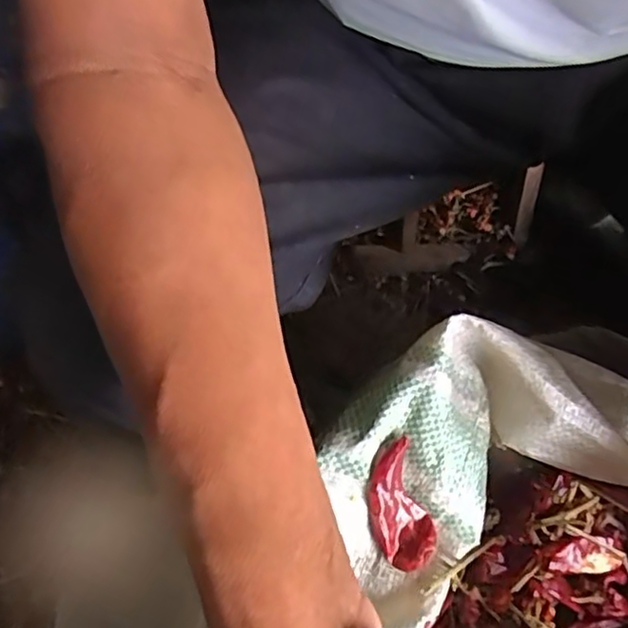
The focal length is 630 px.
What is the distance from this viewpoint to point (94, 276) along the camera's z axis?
23.6 centimetres

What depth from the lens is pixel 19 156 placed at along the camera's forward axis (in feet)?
1.17

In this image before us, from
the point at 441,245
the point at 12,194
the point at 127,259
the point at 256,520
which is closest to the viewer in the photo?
the point at 256,520

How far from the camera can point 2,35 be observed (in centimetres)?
37.1

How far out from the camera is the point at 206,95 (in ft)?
0.89

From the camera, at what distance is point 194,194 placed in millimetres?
243

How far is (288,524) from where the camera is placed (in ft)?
0.67

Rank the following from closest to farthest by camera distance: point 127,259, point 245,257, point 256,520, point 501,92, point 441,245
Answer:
point 256,520, point 127,259, point 245,257, point 501,92, point 441,245

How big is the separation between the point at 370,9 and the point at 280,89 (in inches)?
2.63

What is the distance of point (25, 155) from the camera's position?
0.36 metres

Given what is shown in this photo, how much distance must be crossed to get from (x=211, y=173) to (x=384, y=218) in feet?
0.58

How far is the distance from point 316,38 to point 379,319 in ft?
1.50

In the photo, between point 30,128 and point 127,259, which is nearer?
point 127,259

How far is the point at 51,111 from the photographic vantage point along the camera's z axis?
247 mm

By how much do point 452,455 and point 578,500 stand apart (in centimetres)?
12.6

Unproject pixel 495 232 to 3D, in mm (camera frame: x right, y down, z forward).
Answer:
(227, -102, 793)

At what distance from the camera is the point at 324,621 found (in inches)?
7.52

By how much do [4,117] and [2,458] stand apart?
1.535 feet

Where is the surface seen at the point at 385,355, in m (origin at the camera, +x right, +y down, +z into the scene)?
(0.089, 0.051, 0.787)

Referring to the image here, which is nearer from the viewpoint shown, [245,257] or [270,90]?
[245,257]

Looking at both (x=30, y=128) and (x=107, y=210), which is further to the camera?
(x=30, y=128)

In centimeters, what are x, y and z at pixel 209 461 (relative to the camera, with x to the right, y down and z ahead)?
(-3.4, 4.8, 20.6)

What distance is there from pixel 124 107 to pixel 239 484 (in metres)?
0.15
